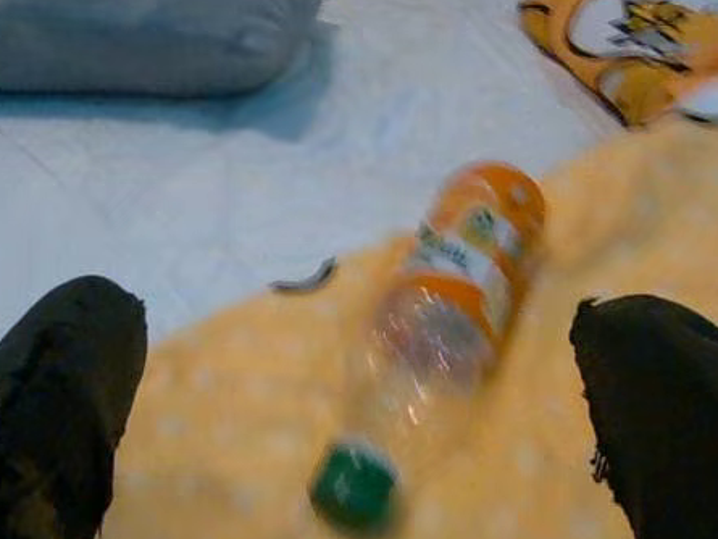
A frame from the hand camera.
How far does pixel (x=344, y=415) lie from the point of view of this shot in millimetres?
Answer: 282 millimetres
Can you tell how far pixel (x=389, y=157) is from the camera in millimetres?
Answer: 476 millimetres
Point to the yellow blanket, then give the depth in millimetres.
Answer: (x=281, y=523), 256 millimetres
